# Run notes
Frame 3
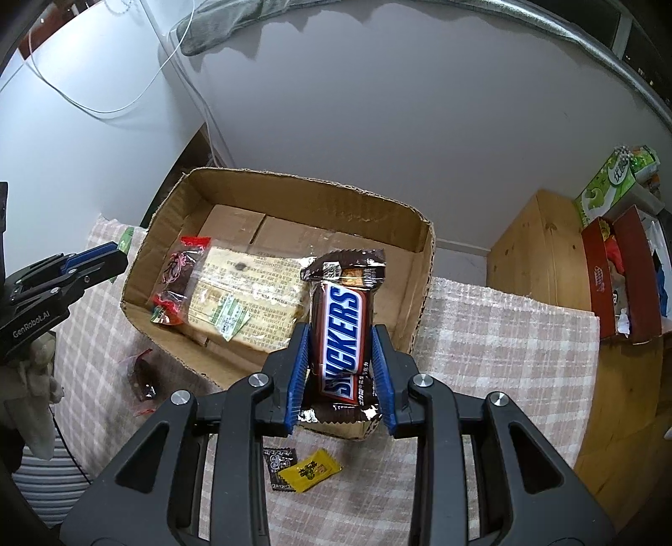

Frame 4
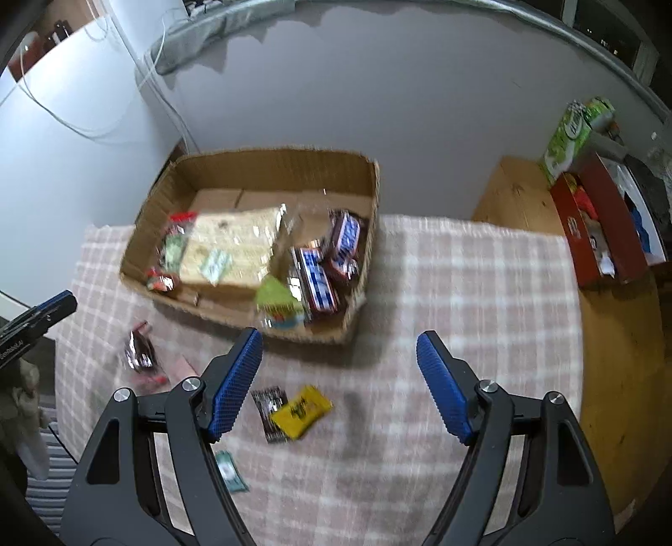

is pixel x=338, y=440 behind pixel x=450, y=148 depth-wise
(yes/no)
no
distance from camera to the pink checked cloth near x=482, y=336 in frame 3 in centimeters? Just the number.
20.1
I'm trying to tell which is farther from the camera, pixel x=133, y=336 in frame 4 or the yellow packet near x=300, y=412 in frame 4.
pixel x=133, y=336 in frame 4
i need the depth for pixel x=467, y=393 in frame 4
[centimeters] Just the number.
6.9
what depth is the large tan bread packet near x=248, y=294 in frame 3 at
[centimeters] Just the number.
20.1
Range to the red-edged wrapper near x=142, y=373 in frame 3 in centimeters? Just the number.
20.5
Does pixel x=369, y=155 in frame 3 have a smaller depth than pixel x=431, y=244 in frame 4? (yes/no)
no
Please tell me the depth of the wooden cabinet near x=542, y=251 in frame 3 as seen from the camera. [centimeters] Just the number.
50.0
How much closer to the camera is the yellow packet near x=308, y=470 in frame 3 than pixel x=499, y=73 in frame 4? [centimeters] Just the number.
20.5
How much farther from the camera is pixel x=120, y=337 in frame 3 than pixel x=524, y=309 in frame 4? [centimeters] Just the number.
3.8
